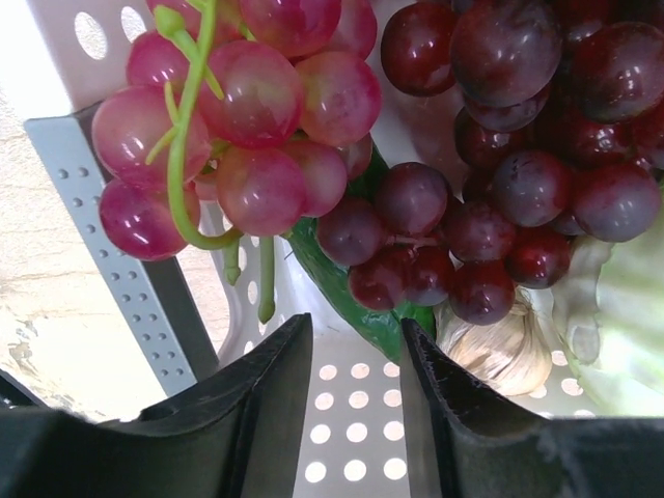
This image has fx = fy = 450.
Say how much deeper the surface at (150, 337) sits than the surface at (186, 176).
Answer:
Subtracting the depth of the surface at (186, 176) from that of the surface at (150, 337) gives 3.8 centimeters.
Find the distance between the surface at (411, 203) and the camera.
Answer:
The surface at (411, 203) lies at roughly 11.8 centimeters from the camera.
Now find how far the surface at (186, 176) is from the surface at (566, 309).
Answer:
The surface at (186, 176) lies at a distance from the surface at (566, 309) of about 12.1 centimeters.
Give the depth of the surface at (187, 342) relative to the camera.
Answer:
Seen from the camera, the surface at (187, 342) lies at a depth of 12.0 centimeters.
